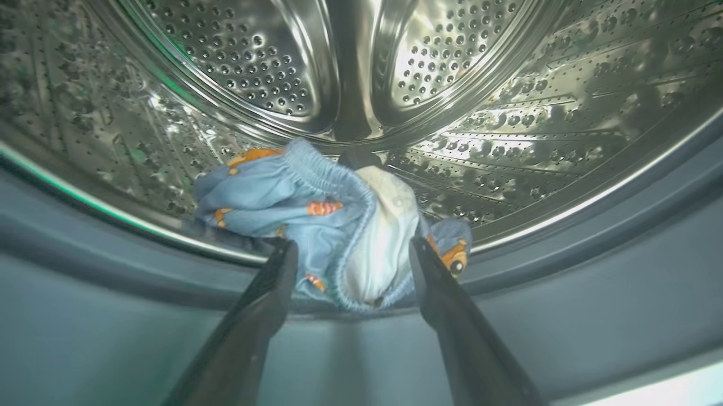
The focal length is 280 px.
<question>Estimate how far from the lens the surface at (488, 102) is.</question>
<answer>Looks like 34.8 centimeters.</answer>
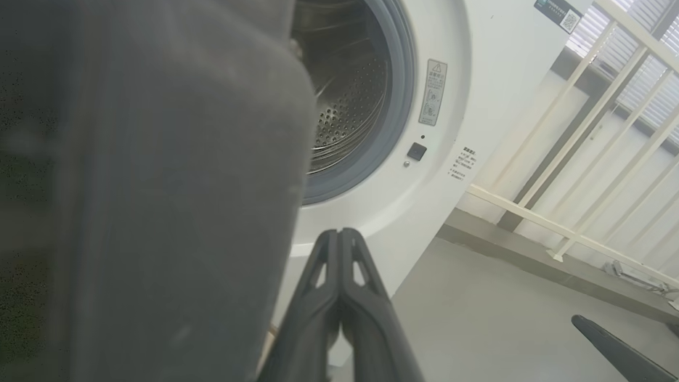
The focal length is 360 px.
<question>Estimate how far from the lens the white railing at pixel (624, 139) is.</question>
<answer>Looks like 126.0 centimeters.</answer>
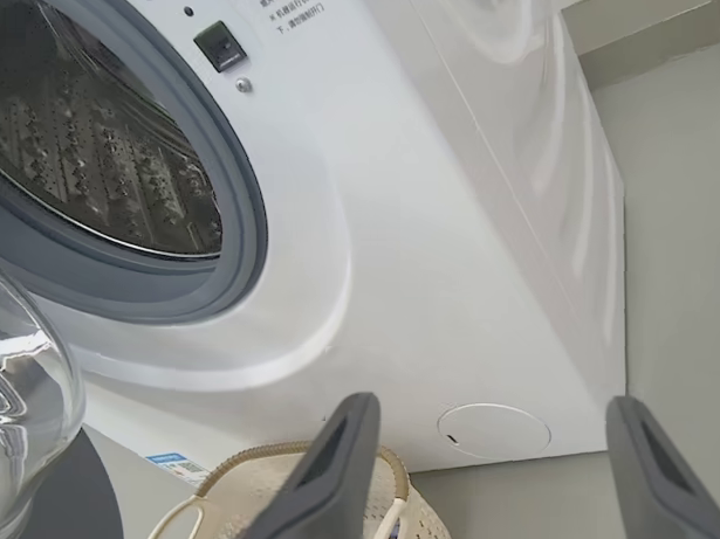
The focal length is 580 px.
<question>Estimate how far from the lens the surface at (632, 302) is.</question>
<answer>Looks like 61.3 centimeters.</answer>
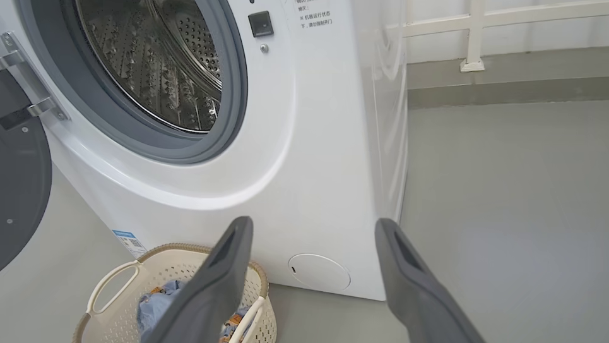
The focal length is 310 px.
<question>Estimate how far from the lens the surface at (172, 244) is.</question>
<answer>Looks like 55.3 centimeters.</answer>
